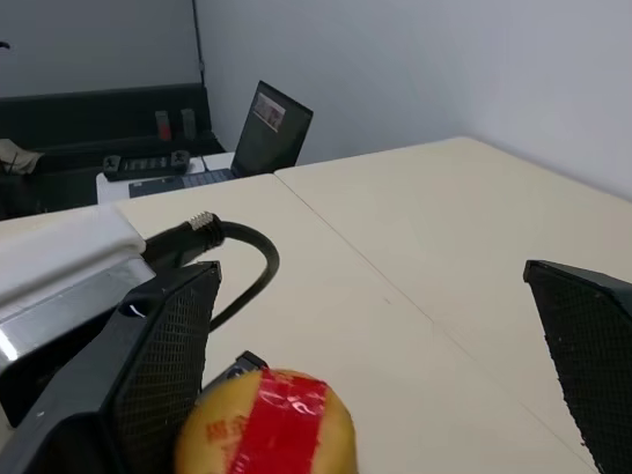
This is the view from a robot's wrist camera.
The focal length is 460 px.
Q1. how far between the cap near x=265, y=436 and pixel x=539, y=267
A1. Roughly 6.6 cm.

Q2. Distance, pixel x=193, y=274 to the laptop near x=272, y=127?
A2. Roughly 90.3 cm.

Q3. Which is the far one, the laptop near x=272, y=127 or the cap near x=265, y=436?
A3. The laptop.

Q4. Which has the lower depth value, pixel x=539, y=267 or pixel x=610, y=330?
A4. Pixel x=610, y=330.

